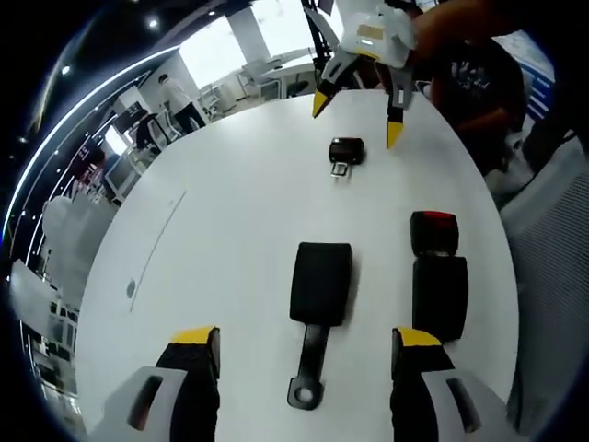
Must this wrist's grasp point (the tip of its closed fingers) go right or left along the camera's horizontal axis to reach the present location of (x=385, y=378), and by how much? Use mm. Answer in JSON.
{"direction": "right", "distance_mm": 68}

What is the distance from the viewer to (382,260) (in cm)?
18.8

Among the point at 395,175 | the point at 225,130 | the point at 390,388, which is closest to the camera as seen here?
the point at 390,388

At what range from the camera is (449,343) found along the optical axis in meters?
0.12

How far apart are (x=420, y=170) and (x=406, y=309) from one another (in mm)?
198

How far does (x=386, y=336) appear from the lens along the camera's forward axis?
14.8 cm

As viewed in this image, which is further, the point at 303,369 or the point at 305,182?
the point at 305,182

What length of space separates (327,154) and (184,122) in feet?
10.20

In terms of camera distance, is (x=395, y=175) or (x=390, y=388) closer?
(x=390, y=388)

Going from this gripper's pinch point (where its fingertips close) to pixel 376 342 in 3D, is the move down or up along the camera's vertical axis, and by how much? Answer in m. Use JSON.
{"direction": "down", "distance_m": 0.037}

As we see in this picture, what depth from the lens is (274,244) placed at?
23.5 cm

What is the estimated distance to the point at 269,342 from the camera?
173 mm

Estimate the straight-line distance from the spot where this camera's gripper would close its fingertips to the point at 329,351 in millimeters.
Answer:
64

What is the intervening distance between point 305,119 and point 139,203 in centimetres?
59.8

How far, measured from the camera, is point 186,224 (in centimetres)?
31.4

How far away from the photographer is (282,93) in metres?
1.72

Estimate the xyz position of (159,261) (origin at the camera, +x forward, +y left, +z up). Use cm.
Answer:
(28.5, 26.6, -4.8)

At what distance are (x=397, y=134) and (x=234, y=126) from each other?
528 mm

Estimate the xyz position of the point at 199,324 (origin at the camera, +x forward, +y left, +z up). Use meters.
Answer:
(0.200, 0.131, -0.111)

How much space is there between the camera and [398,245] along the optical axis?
19.1 cm

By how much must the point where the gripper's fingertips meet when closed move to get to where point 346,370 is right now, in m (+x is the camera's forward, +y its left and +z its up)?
(0.025, -0.034, -0.061)

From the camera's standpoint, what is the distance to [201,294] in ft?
0.73

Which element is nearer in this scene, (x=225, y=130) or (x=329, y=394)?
(x=329, y=394)

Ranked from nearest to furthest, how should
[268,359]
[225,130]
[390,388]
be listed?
[390,388], [268,359], [225,130]

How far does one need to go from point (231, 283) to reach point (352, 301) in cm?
14.2

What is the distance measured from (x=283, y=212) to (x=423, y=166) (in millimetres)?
220

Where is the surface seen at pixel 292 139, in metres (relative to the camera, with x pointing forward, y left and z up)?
(0.367, 0.025, 0.198)
